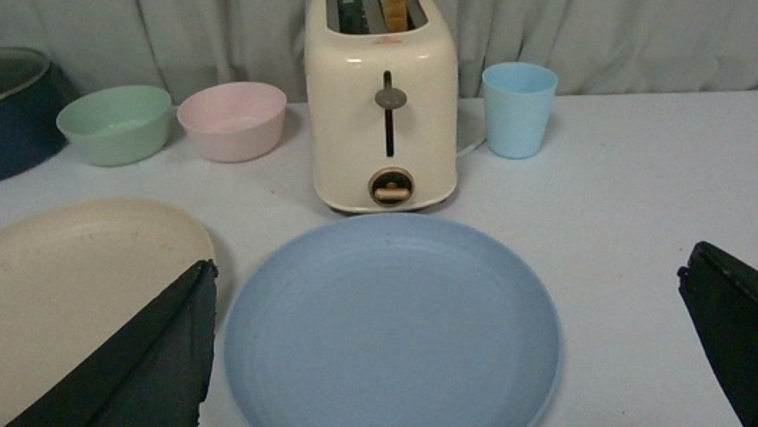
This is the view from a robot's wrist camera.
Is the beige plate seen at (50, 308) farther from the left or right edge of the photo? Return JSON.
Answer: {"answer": "right"}
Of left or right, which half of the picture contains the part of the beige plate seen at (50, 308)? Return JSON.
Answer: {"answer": "left"}
